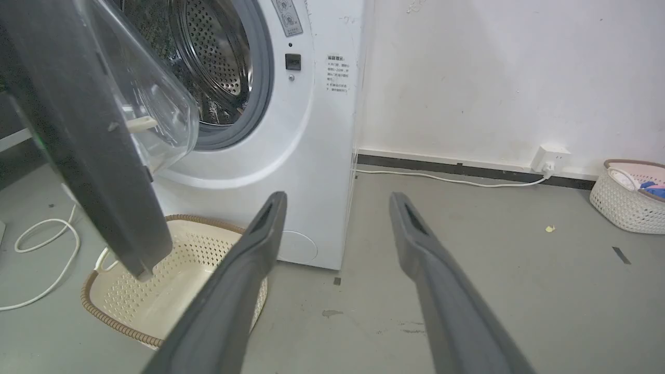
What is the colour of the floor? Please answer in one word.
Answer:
Grey
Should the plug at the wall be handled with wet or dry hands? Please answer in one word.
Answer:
Dry
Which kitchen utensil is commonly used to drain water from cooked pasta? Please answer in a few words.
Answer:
A colander or strainer
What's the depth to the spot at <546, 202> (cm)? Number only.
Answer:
88.1
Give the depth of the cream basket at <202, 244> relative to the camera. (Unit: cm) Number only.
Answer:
59.9
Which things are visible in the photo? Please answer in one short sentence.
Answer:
The photo shows a washing machine with its door open, two baskets, a wall socket with a plug, white cables and a pair of gripper fingers.
